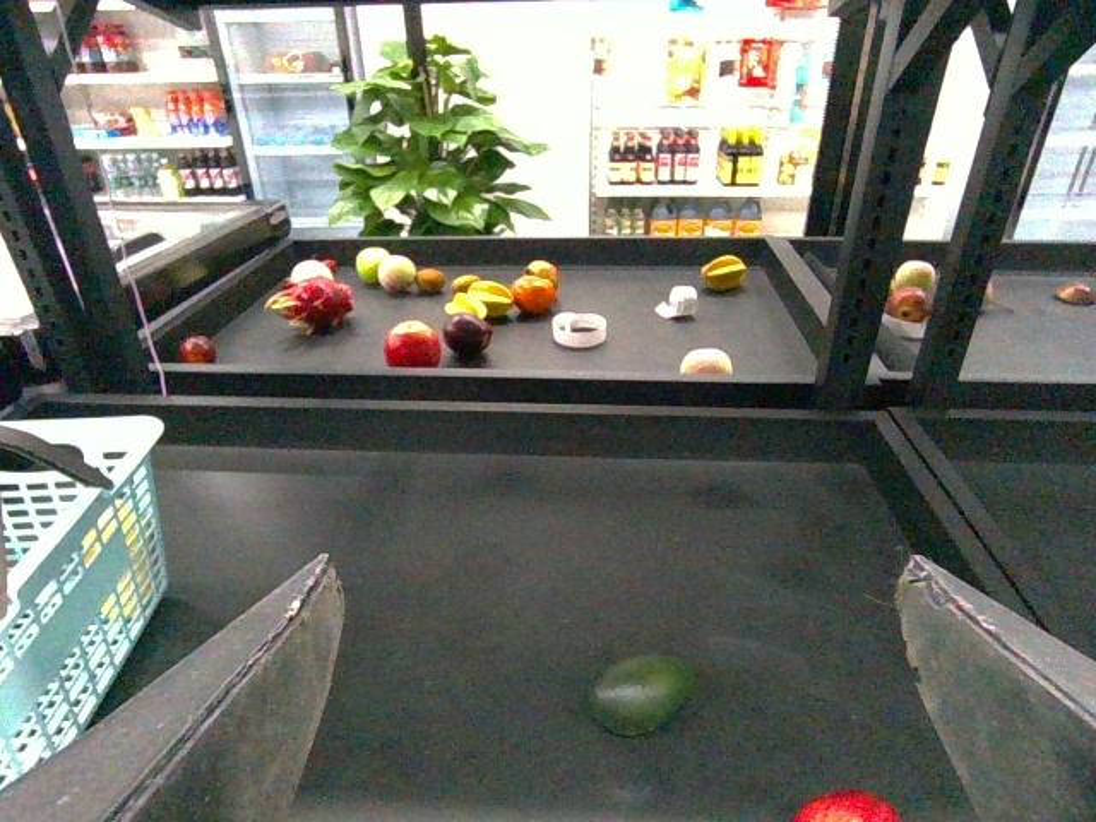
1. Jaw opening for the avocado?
Close to 6.4 cm.
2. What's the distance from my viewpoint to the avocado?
Depth: 54.6 cm.
